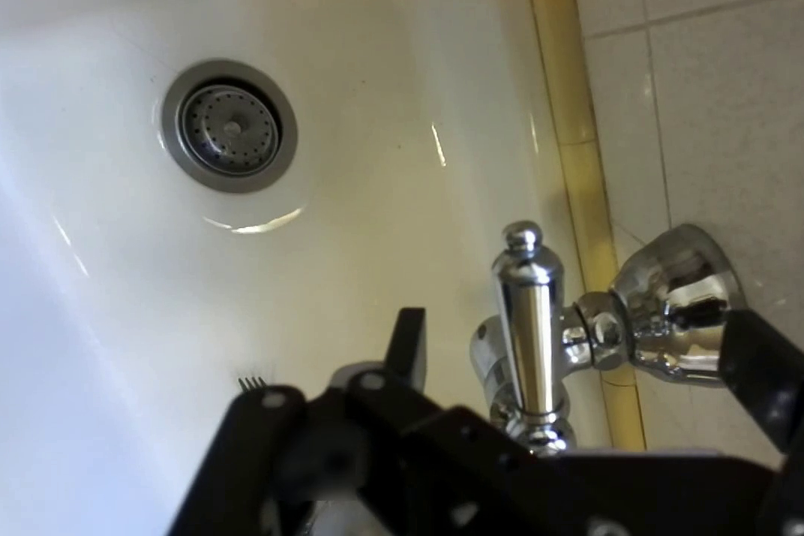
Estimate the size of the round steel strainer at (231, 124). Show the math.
True span ≈ 8.0 cm
Opposite edges: (210, 167), (248, 91)
Apparent span = √((248 − 210)² + (167 − 91)²) = 85 px
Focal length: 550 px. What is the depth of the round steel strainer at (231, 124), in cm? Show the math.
Depth = focal length × true span ÷ apparent span = 550 × 8.0 ÷ 85 = 51.8 cm
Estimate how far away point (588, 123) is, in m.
0.373
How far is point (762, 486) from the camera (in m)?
0.087
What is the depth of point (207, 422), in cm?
60.5
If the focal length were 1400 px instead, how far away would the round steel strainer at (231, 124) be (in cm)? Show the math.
Depth = focal length × true span ÷ apparent span = 1400 × 8.0 ÷ 85 = 131.8 cm
